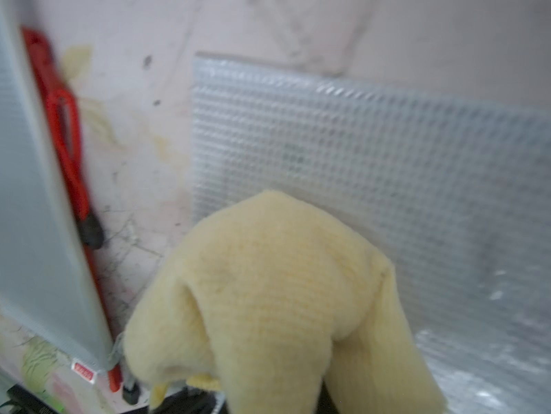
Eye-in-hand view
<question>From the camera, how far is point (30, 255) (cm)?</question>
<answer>about 17.3 cm</answer>
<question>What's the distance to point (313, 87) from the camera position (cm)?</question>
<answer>about 7.0 cm</answer>
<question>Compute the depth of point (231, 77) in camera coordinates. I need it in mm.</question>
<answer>about 78 mm</answer>
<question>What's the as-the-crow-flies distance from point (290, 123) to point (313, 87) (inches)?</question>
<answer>about 0.5 in</answer>
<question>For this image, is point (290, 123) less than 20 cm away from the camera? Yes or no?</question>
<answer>yes</answer>
